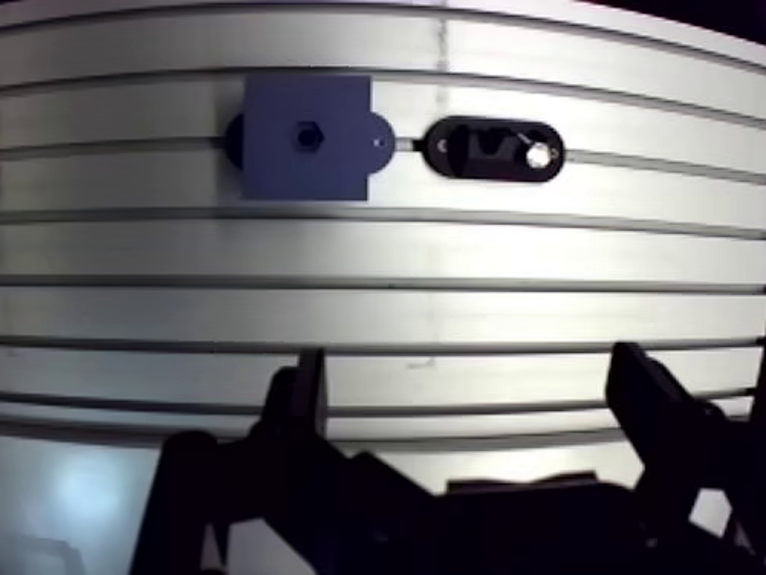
Report the longest visible dimension of the black holder near (493, 150). Tell me briefly.
=> It's 11.0 centimeters long.
What depth would a depth sensor at the camera report for the black holder near (493, 150)? Tell me briefly.
=> Its depth is about 37.5 centimeters.
